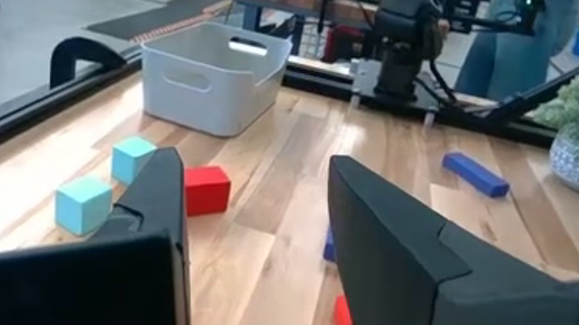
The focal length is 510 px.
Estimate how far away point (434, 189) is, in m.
0.533
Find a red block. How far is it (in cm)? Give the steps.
Position in the image: (206, 180)
Edge pixels: (206, 166), (209, 213)
Span in pixels = √((209 - 206)² + (213 - 166)²) = 47 px
Actual span ≈ 3.9 cm
Distance = focal length · actual span / span in pixels = 510 · 3.9 / 47 = 42.3 cm
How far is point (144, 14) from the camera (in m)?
4.070
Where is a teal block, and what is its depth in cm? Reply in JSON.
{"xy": [85, 192], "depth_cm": 37.3}
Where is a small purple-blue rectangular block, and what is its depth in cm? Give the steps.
Position in the image: (493, 188)
Edge pixels: (445, 154), (505, 194)
Span in pixels = √((505 - 445)² + (194 - 154)²) = 72 px
Actual span ≈ 7.7 cm
Distance = focal length · actual span / span in pixels = 510 · 7.7 / 72 = 54.5 cm
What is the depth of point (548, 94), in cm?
67.8
